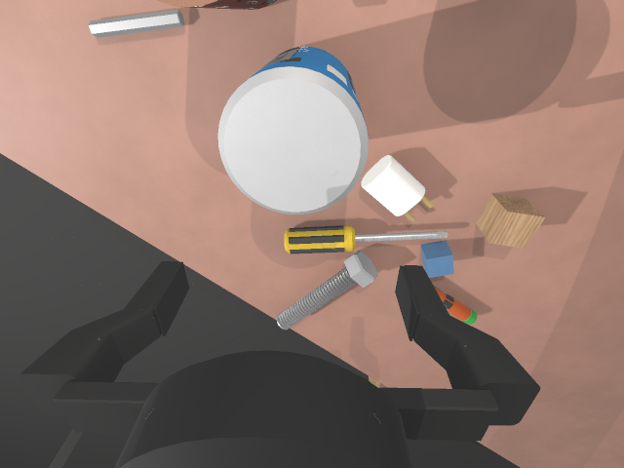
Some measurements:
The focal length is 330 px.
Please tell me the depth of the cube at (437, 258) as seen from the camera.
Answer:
Approx. 11.7in.
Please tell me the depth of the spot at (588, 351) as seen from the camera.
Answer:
Approx. 15.5in.
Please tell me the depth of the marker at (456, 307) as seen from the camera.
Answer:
Approx. 13.5in.
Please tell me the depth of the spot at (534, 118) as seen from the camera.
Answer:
Approx. 9.7in.
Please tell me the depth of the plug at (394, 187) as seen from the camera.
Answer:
Approx. 10.2in.
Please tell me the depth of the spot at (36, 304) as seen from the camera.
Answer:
Approx. 62.6in.
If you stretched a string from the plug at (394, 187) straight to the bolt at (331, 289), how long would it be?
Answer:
Approx. 4.8in.
